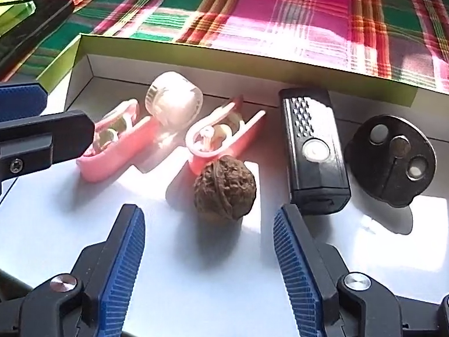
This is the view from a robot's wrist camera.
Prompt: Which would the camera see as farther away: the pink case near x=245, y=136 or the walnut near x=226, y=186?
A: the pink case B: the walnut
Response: A

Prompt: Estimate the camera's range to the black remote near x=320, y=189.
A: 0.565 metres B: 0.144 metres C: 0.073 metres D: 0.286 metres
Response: B

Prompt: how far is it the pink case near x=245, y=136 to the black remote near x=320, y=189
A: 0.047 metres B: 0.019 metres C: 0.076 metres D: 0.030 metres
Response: A

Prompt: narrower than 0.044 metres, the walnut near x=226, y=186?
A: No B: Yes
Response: B

